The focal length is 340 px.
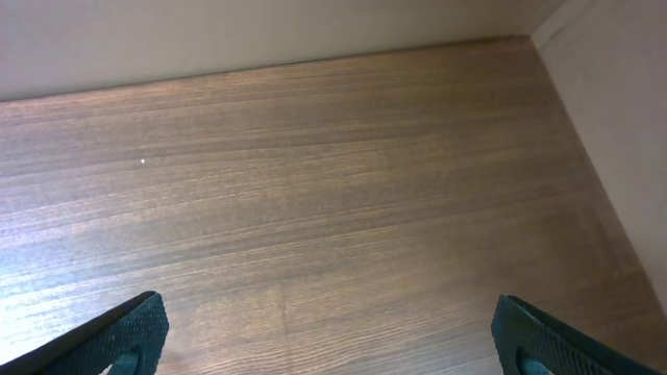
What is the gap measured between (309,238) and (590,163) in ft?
1.443

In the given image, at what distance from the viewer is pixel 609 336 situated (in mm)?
427

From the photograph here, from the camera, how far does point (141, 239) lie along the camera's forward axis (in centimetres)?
37.9

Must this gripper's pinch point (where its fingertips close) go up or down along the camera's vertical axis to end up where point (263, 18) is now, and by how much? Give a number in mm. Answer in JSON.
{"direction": "up", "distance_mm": 228}

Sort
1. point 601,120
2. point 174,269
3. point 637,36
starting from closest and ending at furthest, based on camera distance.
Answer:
point 174,269, point 637,36, point 601,120

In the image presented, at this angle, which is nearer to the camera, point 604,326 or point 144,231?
point 144,231

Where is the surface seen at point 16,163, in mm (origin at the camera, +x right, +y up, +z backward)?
(-359, 27, -383)

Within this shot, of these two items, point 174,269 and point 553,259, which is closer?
point 174,269

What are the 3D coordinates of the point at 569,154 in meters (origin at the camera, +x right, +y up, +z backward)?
(0.359, 0.048, -0.503)

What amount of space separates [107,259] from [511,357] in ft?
1.333

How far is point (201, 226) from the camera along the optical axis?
1.288 feet

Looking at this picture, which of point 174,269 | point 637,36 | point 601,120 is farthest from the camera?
point 601,120

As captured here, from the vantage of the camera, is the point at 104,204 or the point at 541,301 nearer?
the point at 104,204

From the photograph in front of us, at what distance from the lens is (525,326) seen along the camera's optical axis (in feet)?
0.261

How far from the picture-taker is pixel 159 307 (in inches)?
3.64

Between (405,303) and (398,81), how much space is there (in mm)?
308

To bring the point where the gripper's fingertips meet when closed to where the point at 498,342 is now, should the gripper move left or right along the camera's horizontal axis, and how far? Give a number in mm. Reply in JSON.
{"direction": "right", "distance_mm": 47}

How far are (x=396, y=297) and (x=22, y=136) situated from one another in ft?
1.573

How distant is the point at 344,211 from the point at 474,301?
195 mm

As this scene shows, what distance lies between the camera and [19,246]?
359 mm

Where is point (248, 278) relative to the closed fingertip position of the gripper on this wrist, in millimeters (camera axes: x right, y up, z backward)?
(-93, -70, -289)

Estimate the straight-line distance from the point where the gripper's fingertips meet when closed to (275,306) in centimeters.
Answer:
30.7

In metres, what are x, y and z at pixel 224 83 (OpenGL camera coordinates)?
(-0.142, 0.138, -0.451)

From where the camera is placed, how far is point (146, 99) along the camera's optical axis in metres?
0.428

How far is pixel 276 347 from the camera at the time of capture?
14.43 inches

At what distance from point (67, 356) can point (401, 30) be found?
503 mm

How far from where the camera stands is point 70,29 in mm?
337
